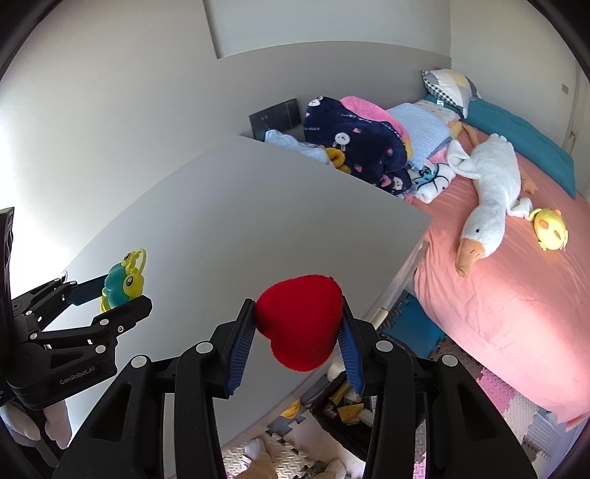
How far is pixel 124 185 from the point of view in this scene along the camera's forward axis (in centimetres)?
38.0

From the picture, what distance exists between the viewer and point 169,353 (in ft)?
0.688

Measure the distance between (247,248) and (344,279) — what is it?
12.8cm

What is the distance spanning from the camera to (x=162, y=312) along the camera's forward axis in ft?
0.796

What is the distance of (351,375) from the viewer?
7.6 cm

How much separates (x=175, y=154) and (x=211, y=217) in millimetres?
243

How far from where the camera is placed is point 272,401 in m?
0.174

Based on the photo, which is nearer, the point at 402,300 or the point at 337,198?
the point at 337,198

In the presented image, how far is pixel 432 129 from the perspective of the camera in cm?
70.2

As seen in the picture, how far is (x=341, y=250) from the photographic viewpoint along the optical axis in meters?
0.267

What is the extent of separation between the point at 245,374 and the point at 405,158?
552mm

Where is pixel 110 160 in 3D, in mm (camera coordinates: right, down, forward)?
(-384, -181, 328)

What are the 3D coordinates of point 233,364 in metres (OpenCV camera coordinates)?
(-0.023, 0.044, 0.075)

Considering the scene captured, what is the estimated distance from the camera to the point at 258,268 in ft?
0.874

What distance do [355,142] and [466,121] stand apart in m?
1.320

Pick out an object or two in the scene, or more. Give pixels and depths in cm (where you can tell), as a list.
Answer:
- yellow chick toy [551,226]
- red plush heart [299,320]: 10.1 cm
- frog toy [122,282]: 13.5 cm
- pink bed [516,295]
- white goose plush [490,192]

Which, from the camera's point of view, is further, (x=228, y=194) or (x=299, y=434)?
(x=299, y=434)

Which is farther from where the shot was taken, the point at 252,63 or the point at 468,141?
the point at 468,141
